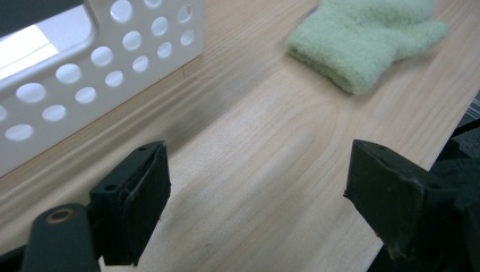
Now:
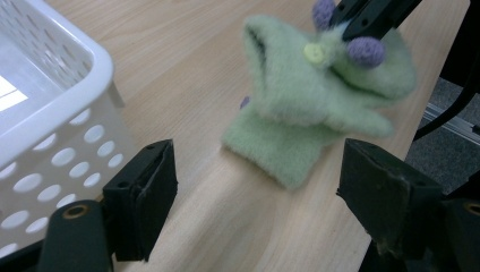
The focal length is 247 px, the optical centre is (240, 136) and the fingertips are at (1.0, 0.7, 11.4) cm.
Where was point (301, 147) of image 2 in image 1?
[374, 52]
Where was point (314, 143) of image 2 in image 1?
[387, 49]
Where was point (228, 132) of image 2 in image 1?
[296, 33]
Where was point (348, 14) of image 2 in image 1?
out of view
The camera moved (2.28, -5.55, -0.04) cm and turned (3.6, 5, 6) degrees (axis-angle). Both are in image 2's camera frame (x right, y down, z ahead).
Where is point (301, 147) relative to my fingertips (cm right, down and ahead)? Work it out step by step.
In image 1: (374, 52)
Lens distortion: small
With the camera's turn undone = (374, 52) rotated by (-3.6, -5, -6) degrees = (337, 60)
Disparity in y = 60 - 147 = -87 px
Pixels from centre = 60 - 136 = -76 px
Depth = (focal length · move down - pixels from centre · move ahead) / disparity = (247 · (-5.55) - (-76) · (-0.04)) / (-87) = (-1370.85 - 3.04) / (-87) = -1373.89 / (-87) = 15.8 cm
Right of the camera = (x - centre x) · depth / focal length = (301 - 240) · 15.8 / 247 = 3.9 cm
Down from the camera = (y - centre y) · depth / focal length = (147 - 136) · 15.8 / 247 = 0.7 cm
Offset = (right, down, depth) - fingertips = (3.9, 0.7, 15.8) - (1.0, 0.7, 11.4) = (2.9, 0.0, 4.4) cm
Between the fingers? no
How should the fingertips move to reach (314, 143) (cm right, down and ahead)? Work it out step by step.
In image 1: (387, 49)
Lens distortion: small
With the camera's turn undone = (387, 49) rotated by (-3.6, -5, -6) degrees = (348, 57)
Disparity in y = 57 - 143 = -86 px
Pixels from centre = 57 - 136 = -79 px
Depth = (focal length · move down - pixels from centre · move ahead) / disparity = (247 · (-5.55) - (-79) · (-0.04)) / (-86) = (-1370.85 - 3.16) / (-86) = -1374.01 / (-86) = 16.0 cm
Right of the camera = (x - centre x) · depth / focal length = (314 - 240) · 16.0 / 247 = 4.8 cm
Down from the camera = (y - centre y) · depth / focal length = (143 - 136) · 16.0 / 247 = 0.5 cm
Offset = (right, down, depth) - fingertips = (4.8, 0.5, 16.0) - (1.0, 0.7, 11.4) = (3.8, -0.2, 4.6) cm
Between the fingers? no
